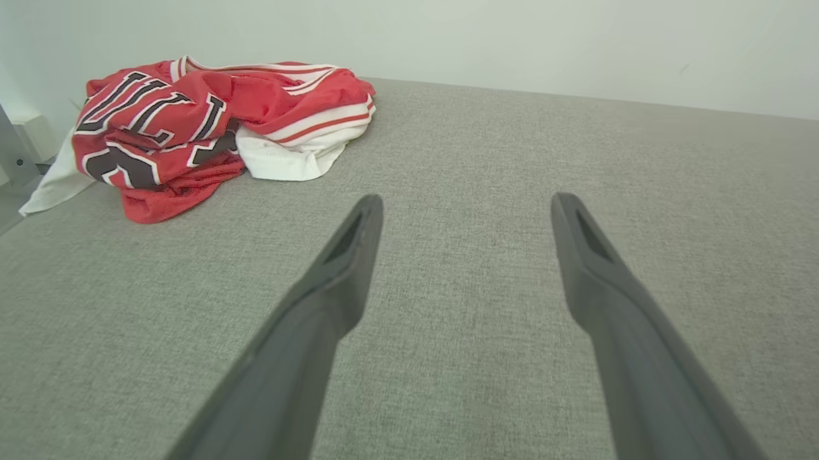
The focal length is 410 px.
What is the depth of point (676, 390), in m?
0.061
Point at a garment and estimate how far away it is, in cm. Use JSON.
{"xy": [177, 114], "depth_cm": 26.6}
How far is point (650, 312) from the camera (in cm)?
7.3
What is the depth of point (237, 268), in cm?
23.0
